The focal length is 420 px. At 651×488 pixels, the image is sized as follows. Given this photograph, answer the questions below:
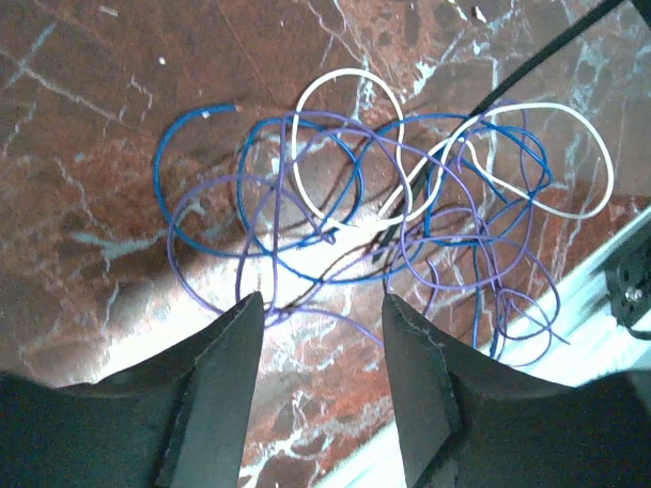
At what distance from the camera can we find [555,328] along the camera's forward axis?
31.3cm

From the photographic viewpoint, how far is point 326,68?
196 mm

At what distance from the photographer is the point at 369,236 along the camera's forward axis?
0.734ft

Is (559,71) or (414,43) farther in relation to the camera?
(559,71)

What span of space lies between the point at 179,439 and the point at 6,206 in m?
0.136

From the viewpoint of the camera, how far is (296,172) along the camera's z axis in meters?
0.199

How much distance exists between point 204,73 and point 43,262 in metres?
0.098

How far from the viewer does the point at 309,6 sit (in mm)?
187

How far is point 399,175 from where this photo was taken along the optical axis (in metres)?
0.225

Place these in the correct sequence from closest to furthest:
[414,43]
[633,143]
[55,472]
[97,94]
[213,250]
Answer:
1. [55,472]
2. [97,94]
3. [213,250]
4. [414,43]
5. [633,143]

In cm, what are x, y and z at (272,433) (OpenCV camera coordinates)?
(-2.8, 10.0, 21.9)

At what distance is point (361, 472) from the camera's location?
9.95 inches

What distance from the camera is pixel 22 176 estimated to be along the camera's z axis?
15.1cm

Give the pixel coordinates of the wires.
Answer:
[387, 209]

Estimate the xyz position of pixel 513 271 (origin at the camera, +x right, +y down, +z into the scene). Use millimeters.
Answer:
(127, 19, 281)

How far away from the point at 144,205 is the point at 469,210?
0.181 m

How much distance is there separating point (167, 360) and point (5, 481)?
5.2 centimetres

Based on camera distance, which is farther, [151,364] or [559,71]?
[559,71]
